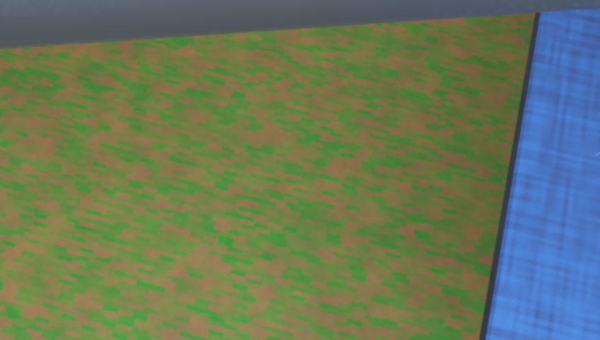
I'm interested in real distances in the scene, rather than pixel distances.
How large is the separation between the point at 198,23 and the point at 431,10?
0.185 feet

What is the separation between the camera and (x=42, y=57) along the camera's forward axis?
1714mm

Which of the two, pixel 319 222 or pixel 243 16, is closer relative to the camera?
pixel 243 16

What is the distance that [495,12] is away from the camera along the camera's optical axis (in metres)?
0.163

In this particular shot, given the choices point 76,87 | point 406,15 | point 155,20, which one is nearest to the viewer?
point 406,15

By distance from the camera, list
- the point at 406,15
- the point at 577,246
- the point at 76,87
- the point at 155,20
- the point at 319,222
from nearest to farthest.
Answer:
the point at 406,15, the point at 155,20, the point at 577,246, the point at 319,222, the point at 76,87

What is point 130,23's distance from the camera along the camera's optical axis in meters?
0.192

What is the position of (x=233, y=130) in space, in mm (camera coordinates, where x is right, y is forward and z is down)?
(-138, 1618, -81)

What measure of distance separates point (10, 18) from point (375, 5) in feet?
0.321

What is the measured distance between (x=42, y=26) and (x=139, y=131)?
1441mm

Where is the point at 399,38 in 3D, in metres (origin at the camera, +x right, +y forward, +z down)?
(0.220, 1.739, -0.291)

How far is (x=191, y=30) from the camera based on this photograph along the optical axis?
19.1 centimetres

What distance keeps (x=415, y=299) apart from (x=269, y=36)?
677 mm

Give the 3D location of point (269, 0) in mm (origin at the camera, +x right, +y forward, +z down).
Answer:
(-7, 172, -37)

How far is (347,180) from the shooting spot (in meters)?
1.558

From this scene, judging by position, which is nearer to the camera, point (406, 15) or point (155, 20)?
point (406, 15)

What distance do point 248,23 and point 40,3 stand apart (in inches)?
2.14

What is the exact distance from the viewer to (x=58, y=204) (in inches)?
60.34

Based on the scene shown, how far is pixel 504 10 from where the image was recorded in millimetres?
160

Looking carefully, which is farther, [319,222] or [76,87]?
[76,87]

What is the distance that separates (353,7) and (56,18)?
78mm

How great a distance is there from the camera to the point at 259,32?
174.8 centimetres

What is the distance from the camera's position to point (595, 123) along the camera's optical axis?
1.671ft
